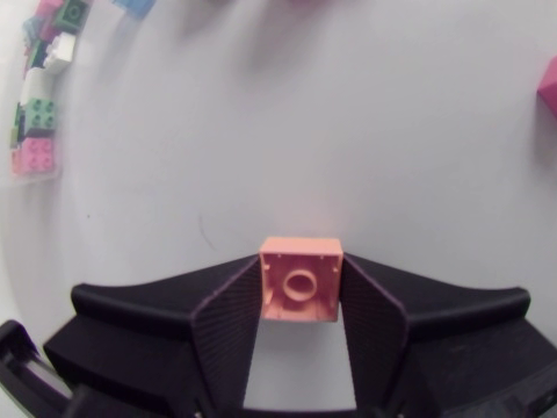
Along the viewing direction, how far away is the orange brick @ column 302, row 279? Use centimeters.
Roughly 9.8 cm.
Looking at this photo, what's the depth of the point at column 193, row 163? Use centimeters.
Roughly 13.3 cm.
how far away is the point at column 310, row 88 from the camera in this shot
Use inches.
Roughly 4.3 in.
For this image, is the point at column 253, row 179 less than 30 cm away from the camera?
Yes.
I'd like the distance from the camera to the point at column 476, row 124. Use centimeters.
Roughly 9.0 cm.
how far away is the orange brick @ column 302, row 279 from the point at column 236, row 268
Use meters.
Roughly 0.030 m.
